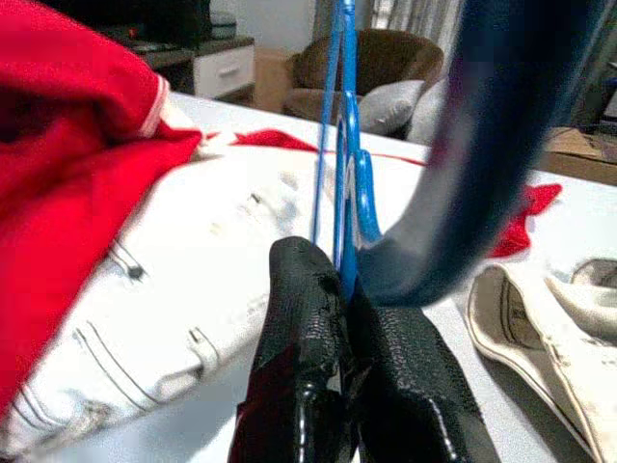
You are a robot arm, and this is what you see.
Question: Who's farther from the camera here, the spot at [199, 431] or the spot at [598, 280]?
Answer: spot at [598, 280]

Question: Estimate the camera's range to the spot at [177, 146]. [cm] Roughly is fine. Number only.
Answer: 31

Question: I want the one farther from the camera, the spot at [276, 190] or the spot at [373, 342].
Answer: spot at [276, 190]

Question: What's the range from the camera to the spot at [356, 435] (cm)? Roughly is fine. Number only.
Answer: 6

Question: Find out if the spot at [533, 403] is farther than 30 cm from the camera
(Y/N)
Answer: N

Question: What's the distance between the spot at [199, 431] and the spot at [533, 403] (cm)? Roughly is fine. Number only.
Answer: 20

